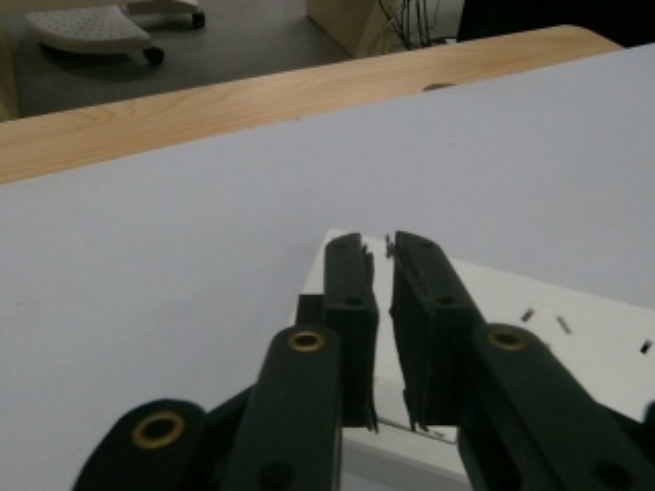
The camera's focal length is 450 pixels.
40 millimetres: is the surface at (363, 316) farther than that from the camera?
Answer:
Yes
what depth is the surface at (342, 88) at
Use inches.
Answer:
Approximately 14.2 inches
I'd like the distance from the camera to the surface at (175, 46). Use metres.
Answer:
Approximately 1.678 metres
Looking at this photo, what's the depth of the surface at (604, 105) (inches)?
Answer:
Approximately 13.1 inches
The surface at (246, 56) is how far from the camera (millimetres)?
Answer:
Approximately 1661 millimetres
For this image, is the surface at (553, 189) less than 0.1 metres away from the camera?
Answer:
No
